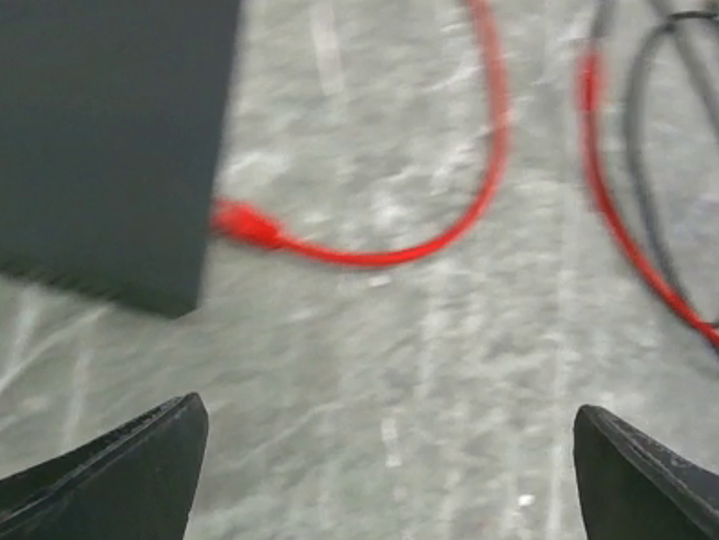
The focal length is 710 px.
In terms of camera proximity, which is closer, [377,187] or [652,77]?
[377,187]

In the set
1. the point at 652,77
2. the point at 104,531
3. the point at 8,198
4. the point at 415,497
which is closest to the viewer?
the point at 104,531

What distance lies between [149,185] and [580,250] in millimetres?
288

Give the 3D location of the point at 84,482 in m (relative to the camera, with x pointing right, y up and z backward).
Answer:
(-0.038, -0.029, -0.098)

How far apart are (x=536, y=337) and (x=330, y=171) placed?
0.156 meters

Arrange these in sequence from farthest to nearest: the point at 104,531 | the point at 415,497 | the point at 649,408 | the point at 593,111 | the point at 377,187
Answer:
1. the point at 593,111
2. the point at 649,408
3. the point at 377,187
4. the point at 415,497
5. the point at 104,531

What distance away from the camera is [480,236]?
1.276 ft

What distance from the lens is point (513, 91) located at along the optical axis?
1.442ft

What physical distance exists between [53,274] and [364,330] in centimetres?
13.8

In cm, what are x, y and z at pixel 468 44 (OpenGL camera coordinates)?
(6.4, 13.1, -42.1)

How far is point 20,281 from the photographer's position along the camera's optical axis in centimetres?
24.2

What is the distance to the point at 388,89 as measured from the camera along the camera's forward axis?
37.1cm

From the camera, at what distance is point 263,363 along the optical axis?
28.9cm

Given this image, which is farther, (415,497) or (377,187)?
(377,187)

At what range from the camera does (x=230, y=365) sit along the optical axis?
28.0 centimetres

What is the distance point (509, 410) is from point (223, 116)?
0.209m

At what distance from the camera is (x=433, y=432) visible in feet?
1.098

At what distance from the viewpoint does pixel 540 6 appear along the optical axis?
48.1 cm

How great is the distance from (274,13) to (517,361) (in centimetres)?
21.3

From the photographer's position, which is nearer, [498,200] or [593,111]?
[498,200]

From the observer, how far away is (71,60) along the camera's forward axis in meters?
0.246

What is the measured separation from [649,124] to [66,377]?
1.526ft

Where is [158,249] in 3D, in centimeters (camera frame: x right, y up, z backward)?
(-6.8, 0.7, -24.7)
